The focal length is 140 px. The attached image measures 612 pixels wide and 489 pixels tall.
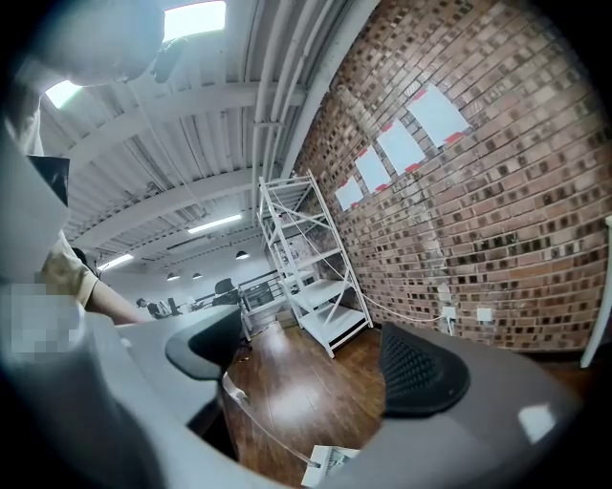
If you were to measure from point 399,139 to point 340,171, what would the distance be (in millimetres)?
598

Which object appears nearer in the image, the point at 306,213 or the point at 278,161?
the point at 306,213

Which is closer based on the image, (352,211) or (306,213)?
(352,211)

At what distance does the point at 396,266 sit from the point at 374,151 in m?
0.876

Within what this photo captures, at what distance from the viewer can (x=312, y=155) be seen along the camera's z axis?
1.521 metres

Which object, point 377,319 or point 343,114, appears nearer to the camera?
point 343,114

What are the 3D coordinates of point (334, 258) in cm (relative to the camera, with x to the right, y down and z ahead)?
(35.7, 24.3, 182.2)

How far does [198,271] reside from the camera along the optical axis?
462.1 centimetres

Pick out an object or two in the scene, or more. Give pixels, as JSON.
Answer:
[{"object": "brick wall", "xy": [458, 209]}]

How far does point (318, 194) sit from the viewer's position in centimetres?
157.5

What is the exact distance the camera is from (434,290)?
756 millimetres

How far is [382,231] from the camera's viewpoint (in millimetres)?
1054

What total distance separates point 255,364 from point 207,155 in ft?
9.915

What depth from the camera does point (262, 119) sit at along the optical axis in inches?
49.90

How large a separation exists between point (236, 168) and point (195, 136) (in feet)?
3.370

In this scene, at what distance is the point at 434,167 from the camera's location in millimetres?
578

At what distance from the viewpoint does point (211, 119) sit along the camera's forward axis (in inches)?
50.07

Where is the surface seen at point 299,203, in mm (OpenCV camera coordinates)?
(-100, -544, 2176)
